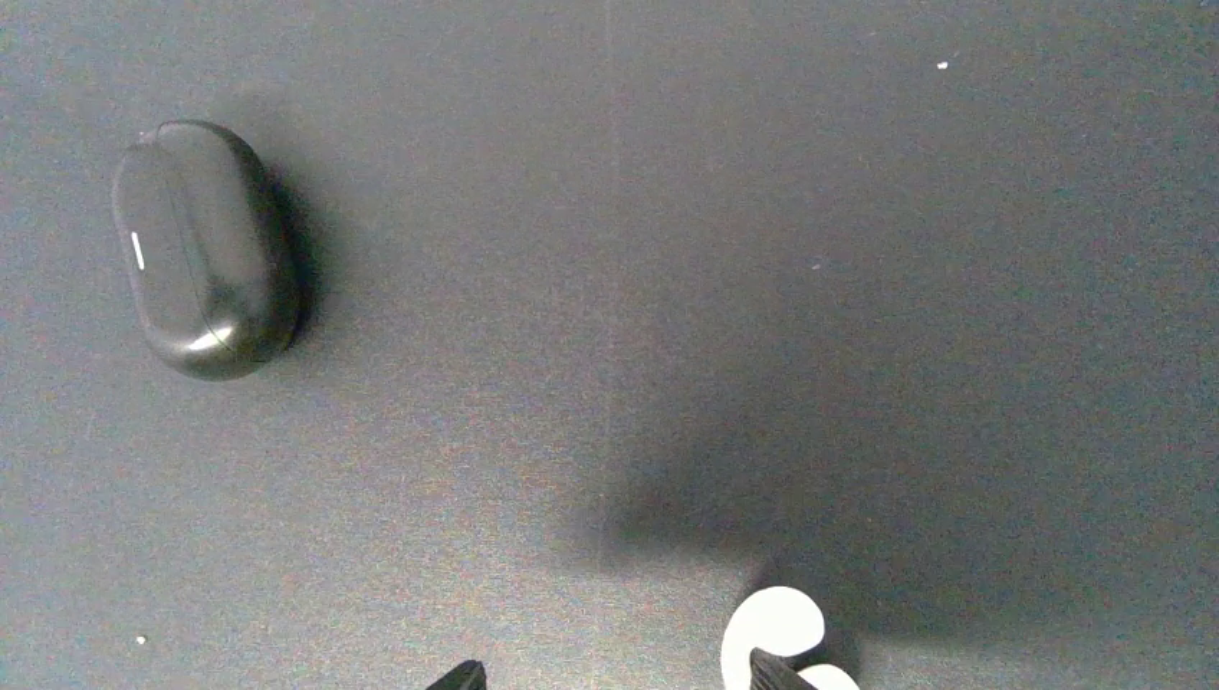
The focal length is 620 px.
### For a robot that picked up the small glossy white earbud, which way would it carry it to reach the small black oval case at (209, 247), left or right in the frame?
left

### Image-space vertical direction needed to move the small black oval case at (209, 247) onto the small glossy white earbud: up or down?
down

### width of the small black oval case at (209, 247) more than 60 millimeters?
Nope

